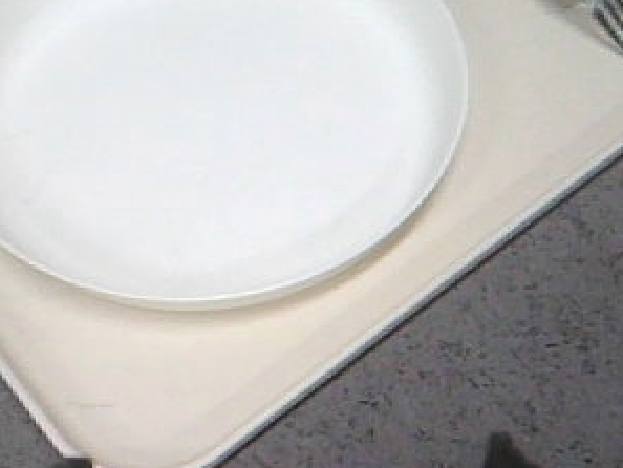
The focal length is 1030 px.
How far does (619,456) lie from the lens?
29.5cm

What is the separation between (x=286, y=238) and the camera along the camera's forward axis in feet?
1.118

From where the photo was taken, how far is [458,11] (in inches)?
15.78

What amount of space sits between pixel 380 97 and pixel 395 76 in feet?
0.037

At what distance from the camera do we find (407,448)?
298mm

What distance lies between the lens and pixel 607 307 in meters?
0.324

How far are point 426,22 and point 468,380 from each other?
14.3 cm

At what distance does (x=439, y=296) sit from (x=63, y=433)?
0.124 m

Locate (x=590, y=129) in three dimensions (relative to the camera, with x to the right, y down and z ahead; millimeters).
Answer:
(98, -37, 366)

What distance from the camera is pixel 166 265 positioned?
33.6cm

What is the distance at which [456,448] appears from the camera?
298 millimetres

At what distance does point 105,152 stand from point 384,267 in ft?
0.356

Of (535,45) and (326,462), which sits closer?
(326,462)

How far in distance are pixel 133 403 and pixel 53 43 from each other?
15.6 cm

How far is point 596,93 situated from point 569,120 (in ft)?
0.054

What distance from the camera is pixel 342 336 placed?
1.051ft

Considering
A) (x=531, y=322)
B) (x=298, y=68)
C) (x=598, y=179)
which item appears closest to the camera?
(x=531, y=322)

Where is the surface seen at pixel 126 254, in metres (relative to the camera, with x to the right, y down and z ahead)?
(-0.061, 0.007, 0.339)

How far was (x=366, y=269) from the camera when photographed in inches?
13.18

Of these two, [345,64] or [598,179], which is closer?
[598,179]

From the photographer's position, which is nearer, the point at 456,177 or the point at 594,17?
the point at 456,177

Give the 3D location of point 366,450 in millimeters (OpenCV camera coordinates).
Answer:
(16, 63, 299)

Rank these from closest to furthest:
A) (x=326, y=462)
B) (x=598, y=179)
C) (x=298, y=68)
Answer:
(x=326, y=462) → (x=598, y=179) → (x=298, y=68)
